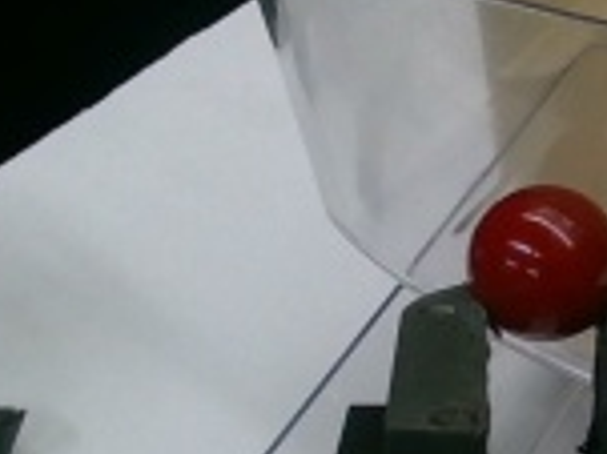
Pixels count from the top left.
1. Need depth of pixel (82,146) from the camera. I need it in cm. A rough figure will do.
41
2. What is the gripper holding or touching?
A shiny red ball.
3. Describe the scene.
A gripper's dark grey-green fingers reach in from the bottom of the view, around a shiny red ball. Behind it are a clear, transparent panel or container and a plain white surface crossed by a thin dark line. The upper left corner is black, and a tan area shows at the upper right.
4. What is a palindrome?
A palindrome is a word or phrase that reads the same forwards and backwards, such as "level".
